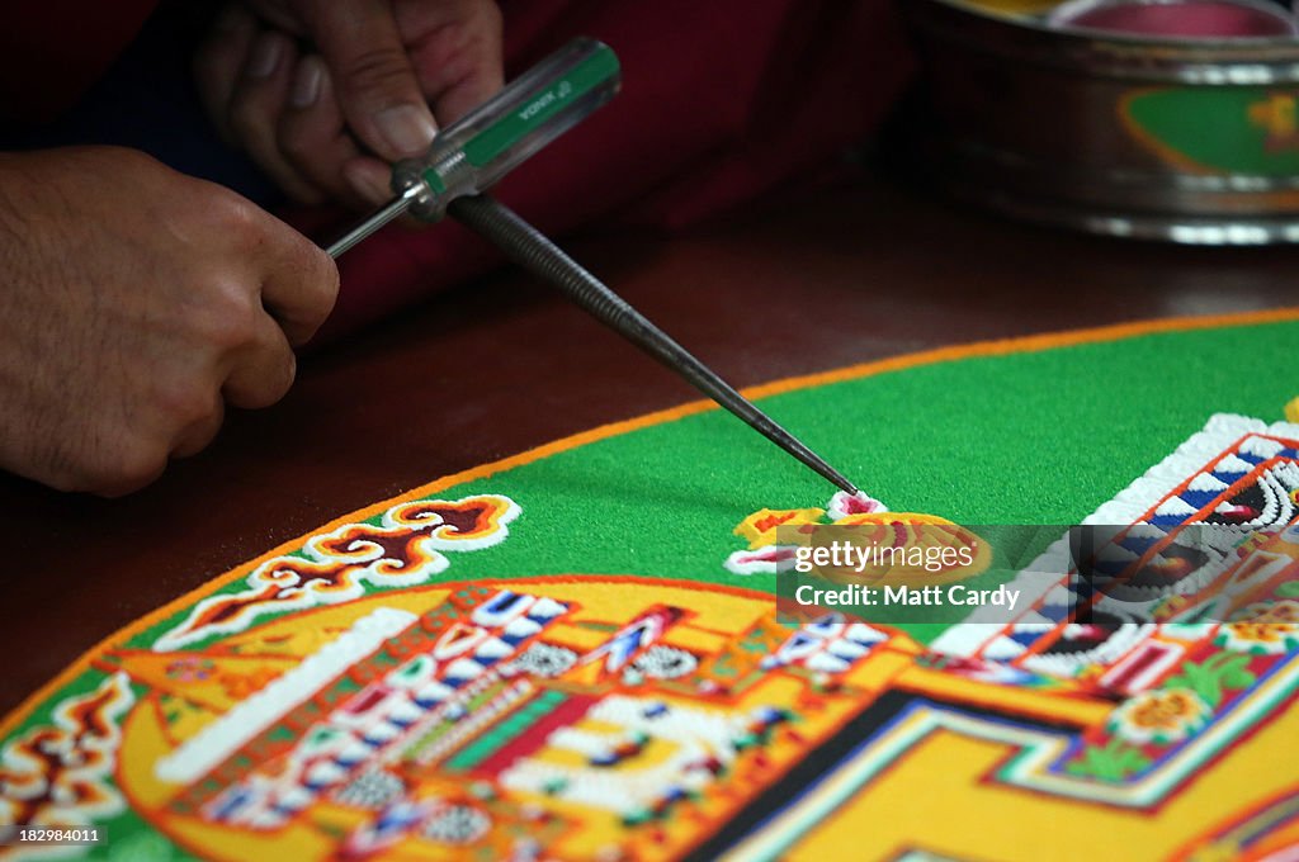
Question: Does a 6 cm opening suffice to grasp the green screwdriver handle at (509, 127) across its width?
Answer: Yes.

Question: Give me the range from the camera to the metal rod at (623, 316). [centimetres]
Answer: ~98.8 cm.

Question: Report the longest visible dimension of the green screwdriver handle at (509, 127). [centimetres]
Answer: ~10.4 cm.

